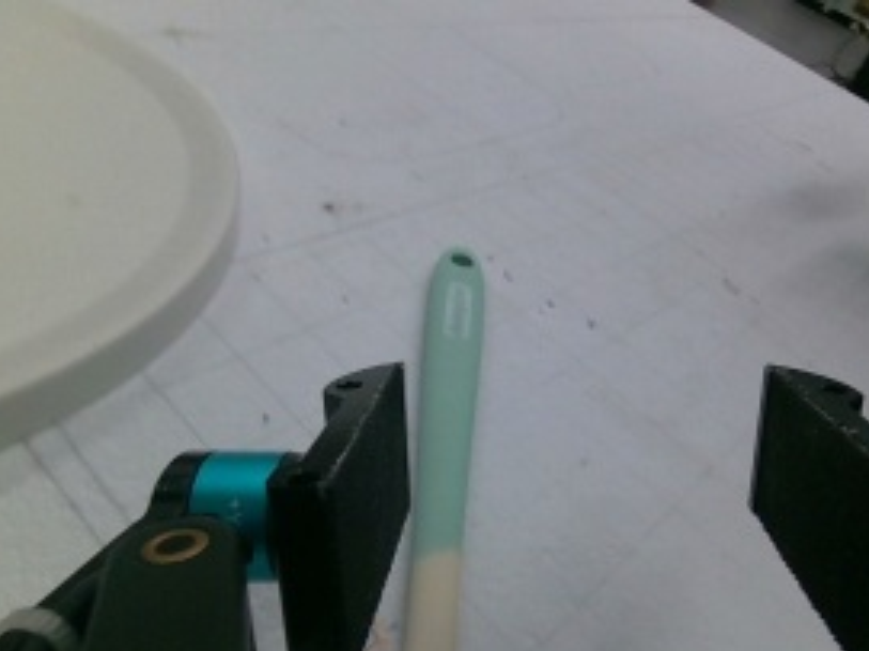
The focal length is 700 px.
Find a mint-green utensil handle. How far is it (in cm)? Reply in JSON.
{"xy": [453, 338], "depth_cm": 18.5}
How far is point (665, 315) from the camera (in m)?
0.23
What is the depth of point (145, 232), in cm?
16.9
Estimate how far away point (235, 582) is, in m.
0.06
